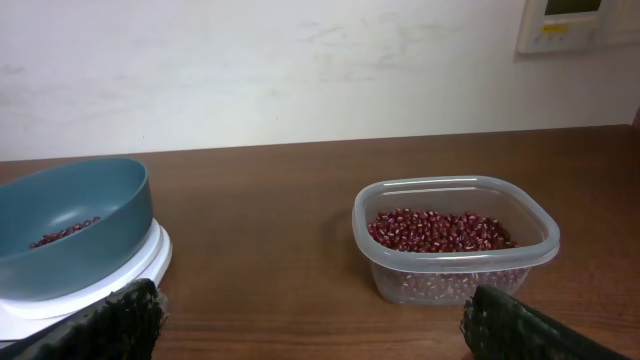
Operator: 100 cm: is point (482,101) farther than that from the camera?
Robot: No.
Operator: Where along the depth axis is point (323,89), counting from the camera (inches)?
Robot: That's 22.9 in.
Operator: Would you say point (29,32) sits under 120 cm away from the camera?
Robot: Yes.
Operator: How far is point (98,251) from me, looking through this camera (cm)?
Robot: 26.5 cm.
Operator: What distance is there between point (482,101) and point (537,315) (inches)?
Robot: approx 23.5 in
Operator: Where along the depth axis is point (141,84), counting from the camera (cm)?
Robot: Depth: 58.2 cm.
